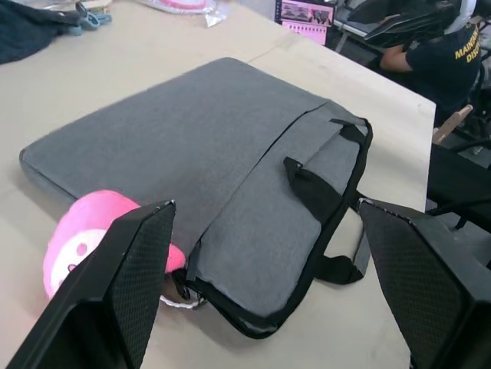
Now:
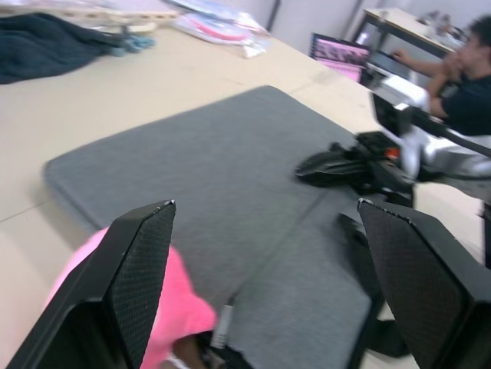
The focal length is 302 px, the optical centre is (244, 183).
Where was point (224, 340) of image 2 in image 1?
[195, 274]
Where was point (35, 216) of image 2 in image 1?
[18, 193]
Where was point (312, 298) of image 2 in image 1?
[268, 234]
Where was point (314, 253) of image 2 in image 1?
[270, 198]
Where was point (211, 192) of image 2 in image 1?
[176, 156]
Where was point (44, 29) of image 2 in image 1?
out of view
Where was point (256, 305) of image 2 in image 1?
[220, 244]
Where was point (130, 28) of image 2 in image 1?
[84, 4]
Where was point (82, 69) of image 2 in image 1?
[41, 52]
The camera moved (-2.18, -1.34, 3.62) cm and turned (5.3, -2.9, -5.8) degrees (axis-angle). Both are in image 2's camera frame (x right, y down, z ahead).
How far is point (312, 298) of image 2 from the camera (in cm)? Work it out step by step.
In image 1: (268, 234)
Lens distortion: small
With the camera's turn undone = (268, 234) rotated by (-5.3, 2.9, 5.8) degrees = (277, 267)
Shift in x = 277 − 312 = -35 px
Pixels from centre = 277 − 244 = 33 px
Depth = (focal length × move right − pixels from centre × move ahead) / shift = (302 × (-2.18) − 33 × 3.62) / (-35) = (-658.36 − 119.46) / (-35) = -777.82 / (-35) = 22.2 cm
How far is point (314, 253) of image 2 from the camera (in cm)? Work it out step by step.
In image 1: (270, 198)
Lens distortion: small
With the camera's turn undone = (270, 198) rotated by (-5.3, 2.9, 5.8) degrees = (283, 230)
Shift in x = 283 − 314 = -31 px
Pixels from centre = 283 − 244 = 39 px
Depth = (focal length × move right − pixels from centre × move ahead) / shift = (302 × (-2.18) − 39 × 3.62) / (-31) = (-658.36 − 141.18) / (-31) = -799.54 / (-31) = 25.8 cm
